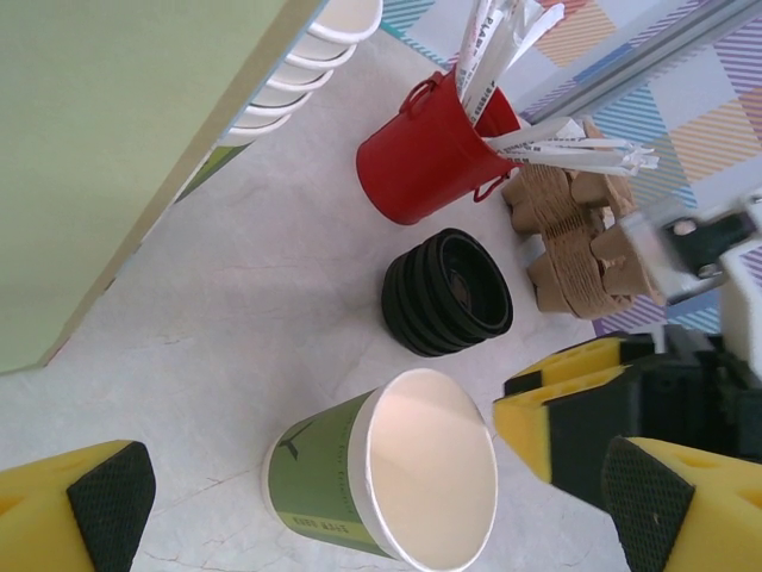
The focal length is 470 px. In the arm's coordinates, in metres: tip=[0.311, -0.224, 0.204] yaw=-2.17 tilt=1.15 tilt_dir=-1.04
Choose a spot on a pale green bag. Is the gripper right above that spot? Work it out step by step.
Pale green bag: pixel (108, 143)
Spot straight below the gripper: (97, 512)
Error right in the image ≈ -0.062 m (measured parallel to the ground, though from here the point appears right of the landing spot)
Error up in the image ≈ 0.041 m
Image right, in the arm's axes = (cos(yaw), sin(yaw)) = (cos(-2.17), sin(-2.17)) = (-0.564, -0.826)
Image up, in the arm's axes = (-sin(yaw), cos(yaw)) = (0.826, -0.564)
Move = error right × image right + error up × image up = -0.062 × (-0.564, -0.826) + 0.041 × (0.826, -0.564) = (0.069, 0.028) m
Target = tip + move = (0.311, -0.224) + (0.069, 0.028) = (0.380, -0.196) m
Length of the move = √(0.069² + 0.028²) = 0.074 m
Lined up (within 0.02 m)? 0.074 ≥ 0.02, so no
